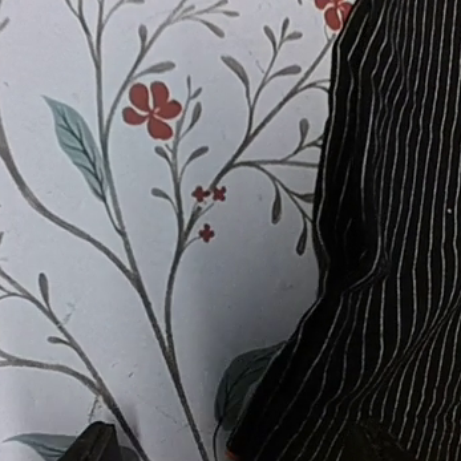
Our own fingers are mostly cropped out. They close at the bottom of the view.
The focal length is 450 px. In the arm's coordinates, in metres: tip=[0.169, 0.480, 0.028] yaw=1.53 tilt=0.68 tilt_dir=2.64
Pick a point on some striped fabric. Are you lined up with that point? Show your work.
Striped fabric: pixel (444, 331)
Going straight down, the gripper lands at: (209, 419)
Error right in the image ≈ 0.075 m
Error up in the image ≈ 0.018 m
Image right, in the arm's axes = (cos(yaw), sin(yaw)) = (cos(1.53), sin(1.53)) = (0.041, 0.999)
Image up, in the arm's axes = (-sin(yaw), cos(yaw)) = (-0.999, 0.041)
Move = error right × image right + error up × image up = 0.075 × (0.041, 0.999) + 0.018 × (-0.999, 0.041) = (-0.015, 0.076) m
Target = tip + move = (0.169, 0.480) + (-0.015, 0.076) = (0.154, 0.556) m
Length of the move = √((-0.015)² + 0.076²) = 0.077 m
Lined up (within 0.02 m)? 0.077 ≥ 0.02, so no
